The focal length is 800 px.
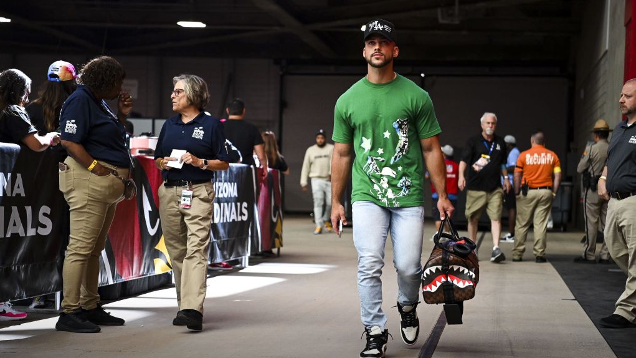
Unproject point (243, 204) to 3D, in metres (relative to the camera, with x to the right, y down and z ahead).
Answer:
(-0.90, 0.31, 9.78)

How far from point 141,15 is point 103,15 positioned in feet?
3.36

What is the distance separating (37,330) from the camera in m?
5.29

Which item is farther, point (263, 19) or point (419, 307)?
point (263, 19)

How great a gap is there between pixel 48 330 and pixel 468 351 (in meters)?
2.72

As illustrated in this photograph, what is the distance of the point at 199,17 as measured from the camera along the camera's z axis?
72.6ft

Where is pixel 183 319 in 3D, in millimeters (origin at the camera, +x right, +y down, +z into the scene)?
(-898, 933, 5369)

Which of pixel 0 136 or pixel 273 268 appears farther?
pixel 273 268

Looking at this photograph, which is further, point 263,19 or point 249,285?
point 263,19

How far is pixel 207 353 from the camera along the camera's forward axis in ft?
15.3

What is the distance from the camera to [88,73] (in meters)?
5.37

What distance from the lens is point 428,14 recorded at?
1950 cm

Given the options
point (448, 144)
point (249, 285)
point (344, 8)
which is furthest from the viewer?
point (448, 144)

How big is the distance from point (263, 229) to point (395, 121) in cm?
633

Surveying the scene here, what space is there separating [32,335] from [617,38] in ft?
36.9

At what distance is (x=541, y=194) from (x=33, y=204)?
23.5ft

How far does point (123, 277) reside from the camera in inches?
266

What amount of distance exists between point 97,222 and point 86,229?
0.27ft

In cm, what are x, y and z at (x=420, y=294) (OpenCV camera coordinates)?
(91, 103, 711)

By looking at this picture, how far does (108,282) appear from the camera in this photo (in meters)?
6.52

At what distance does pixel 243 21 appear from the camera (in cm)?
2233

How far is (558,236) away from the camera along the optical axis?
16.0 metres

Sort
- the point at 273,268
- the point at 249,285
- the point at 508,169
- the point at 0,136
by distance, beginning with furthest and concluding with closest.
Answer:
the point at 508,169 > the point at 273,268 > the point at 249,285 > the point at 0,136
